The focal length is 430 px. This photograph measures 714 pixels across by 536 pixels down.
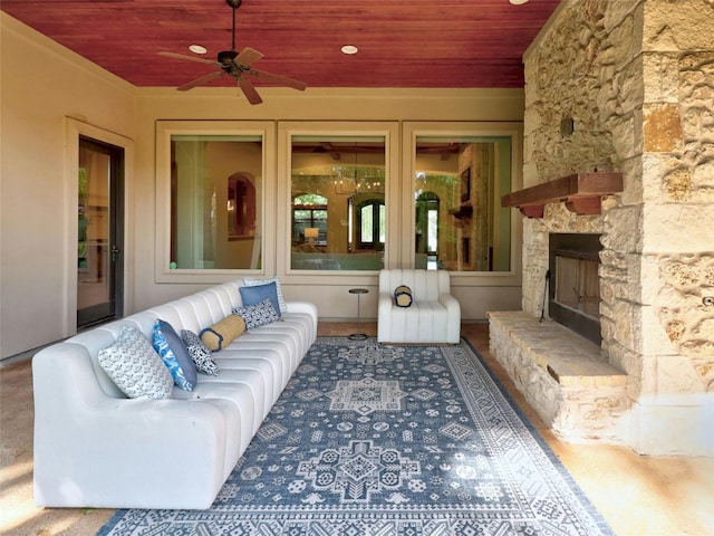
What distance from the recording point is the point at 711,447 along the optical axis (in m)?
2.50

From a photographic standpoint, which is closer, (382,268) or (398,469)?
(398,469)

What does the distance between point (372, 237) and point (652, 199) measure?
408 cm

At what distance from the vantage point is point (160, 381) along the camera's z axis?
2.14 metres

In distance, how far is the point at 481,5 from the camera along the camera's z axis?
12.4 ft

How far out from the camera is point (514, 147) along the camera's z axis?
6121 mm

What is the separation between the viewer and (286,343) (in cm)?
348

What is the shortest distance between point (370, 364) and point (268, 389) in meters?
1.54

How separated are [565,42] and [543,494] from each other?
11.4ft

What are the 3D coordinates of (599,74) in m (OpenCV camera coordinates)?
(1.69, -1.35, 3.01)

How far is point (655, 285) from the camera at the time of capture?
8.14 ft

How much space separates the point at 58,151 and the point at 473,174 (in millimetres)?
5193

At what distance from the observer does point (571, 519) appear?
75.7 inches

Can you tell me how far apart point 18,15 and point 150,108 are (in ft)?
7.12

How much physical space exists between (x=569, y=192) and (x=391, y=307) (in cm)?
253

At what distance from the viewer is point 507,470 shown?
2.32 m

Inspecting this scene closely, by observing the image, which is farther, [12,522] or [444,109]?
[444,109]

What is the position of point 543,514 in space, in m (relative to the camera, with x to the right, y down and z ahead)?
(0.85, 1.12, 1.97)

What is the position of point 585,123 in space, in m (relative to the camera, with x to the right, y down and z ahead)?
(1.73, -1.09, 3.27)

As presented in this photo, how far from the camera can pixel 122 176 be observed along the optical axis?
5.98m

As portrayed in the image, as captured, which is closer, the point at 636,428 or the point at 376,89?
the point at 636,428

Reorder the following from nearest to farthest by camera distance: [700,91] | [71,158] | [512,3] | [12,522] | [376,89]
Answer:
[12,522], [700,91], [512,3], [71,158], [376,89]

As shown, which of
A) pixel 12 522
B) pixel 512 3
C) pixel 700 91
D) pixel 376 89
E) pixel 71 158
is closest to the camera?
pixel 12 522
